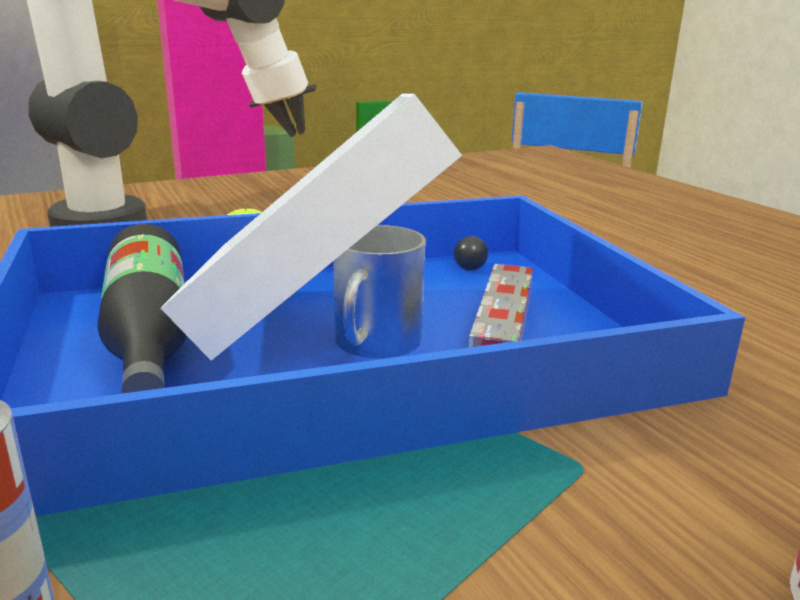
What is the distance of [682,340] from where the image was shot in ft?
1.881

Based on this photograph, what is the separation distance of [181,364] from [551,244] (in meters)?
0.454

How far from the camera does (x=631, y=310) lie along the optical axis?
2.349 feet

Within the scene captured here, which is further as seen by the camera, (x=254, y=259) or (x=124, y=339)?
(x=124, y=339)

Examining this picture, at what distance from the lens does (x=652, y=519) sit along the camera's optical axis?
0.468m

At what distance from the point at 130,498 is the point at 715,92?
384.1 centimetres

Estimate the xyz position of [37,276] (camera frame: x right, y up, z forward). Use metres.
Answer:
(-0.396, 0.026, 0.774)

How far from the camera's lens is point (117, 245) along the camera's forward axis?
2.395 feet

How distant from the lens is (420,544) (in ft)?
1.444

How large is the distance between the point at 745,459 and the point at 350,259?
0.354 metres

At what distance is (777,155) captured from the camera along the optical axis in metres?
3.353

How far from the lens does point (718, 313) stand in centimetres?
60.0

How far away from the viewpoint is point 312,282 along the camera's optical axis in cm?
82.9

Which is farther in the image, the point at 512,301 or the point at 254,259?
the point at 512,301

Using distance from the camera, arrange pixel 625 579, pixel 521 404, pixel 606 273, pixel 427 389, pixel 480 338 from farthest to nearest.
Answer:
pixel 606 273 → pixel 480 338 → pixel 521 404 → pixel 427 389 → pixel 625 579

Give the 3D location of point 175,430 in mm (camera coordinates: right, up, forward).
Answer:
(-147, -85, 464)

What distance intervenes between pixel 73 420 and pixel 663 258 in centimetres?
76.1
